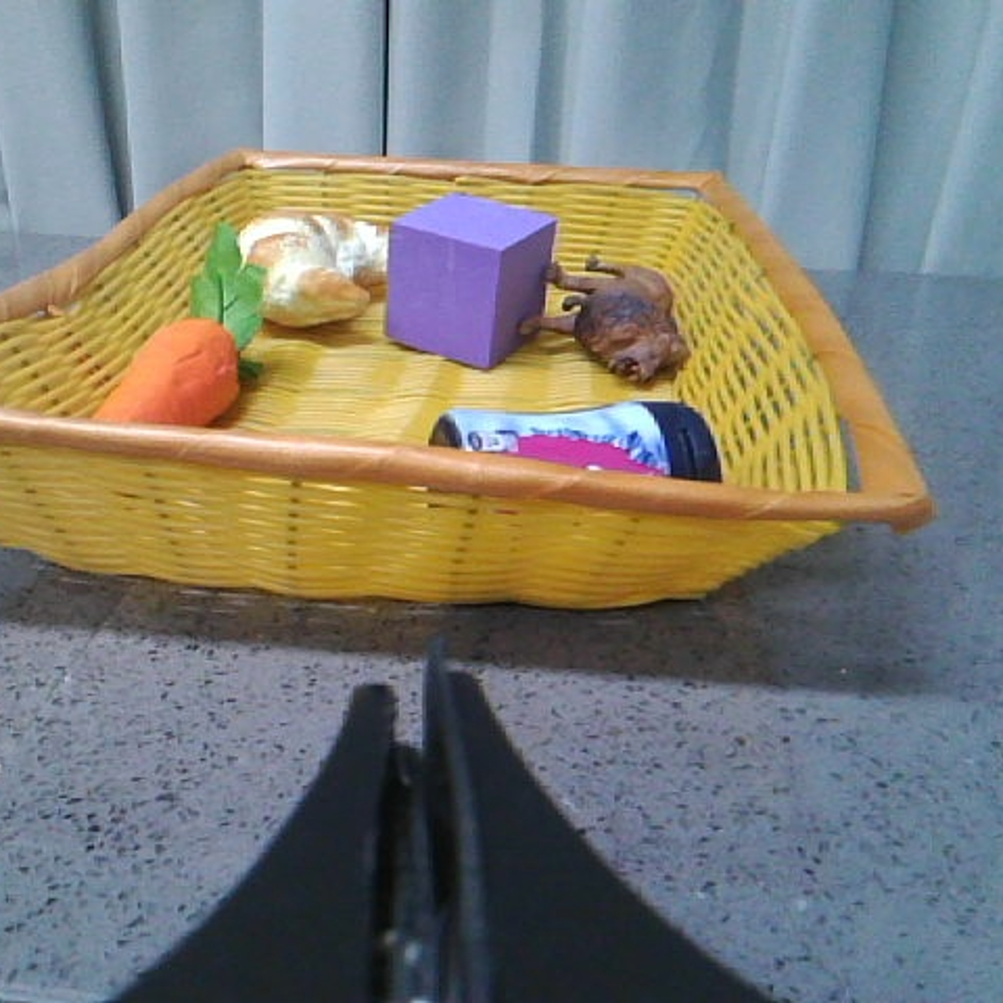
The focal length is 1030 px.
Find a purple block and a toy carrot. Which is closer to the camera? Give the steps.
Purple block: pixel (469, 255), depth: about 46.2 cm
Toy carrot: pixel (180, 381), depth: about 38.3 cm
Comparison: 38.3 < 46.2
Closer to the camera: toy carrot
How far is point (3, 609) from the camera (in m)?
0.306
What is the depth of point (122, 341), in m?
0.436
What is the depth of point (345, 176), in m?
0.587
